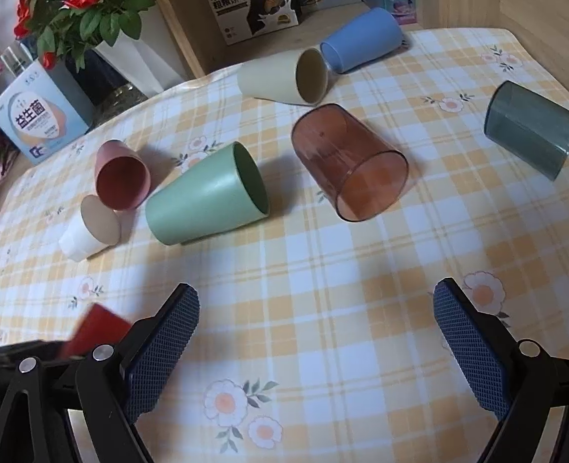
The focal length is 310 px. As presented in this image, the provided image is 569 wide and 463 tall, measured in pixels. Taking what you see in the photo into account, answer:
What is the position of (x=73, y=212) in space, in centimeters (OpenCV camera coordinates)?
(-33.9, -2.2, 40.8)

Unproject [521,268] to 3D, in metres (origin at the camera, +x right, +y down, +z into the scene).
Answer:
(0.188, 0.035, 0.193)

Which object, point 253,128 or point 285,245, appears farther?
point 253,128

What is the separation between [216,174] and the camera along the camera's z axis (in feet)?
0.795

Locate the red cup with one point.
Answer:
(94,330)

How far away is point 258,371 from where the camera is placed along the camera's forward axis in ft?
0.722

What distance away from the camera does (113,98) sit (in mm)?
668

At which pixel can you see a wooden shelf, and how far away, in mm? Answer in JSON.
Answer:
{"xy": [318, 24], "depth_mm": 550}

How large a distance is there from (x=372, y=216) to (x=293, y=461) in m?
0.208

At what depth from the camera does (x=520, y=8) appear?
0.915 feet

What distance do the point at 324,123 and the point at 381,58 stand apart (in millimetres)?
234

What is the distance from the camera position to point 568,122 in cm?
17.2

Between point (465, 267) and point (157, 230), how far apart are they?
266 mm

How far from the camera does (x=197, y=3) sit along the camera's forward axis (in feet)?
1.466

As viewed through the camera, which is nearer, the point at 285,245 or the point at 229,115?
the point at 285,245

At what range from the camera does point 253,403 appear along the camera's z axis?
20.8 centimetres

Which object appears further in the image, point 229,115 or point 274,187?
point 229,115

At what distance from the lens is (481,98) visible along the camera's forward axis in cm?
29.4

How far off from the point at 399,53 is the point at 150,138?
0.404 metres
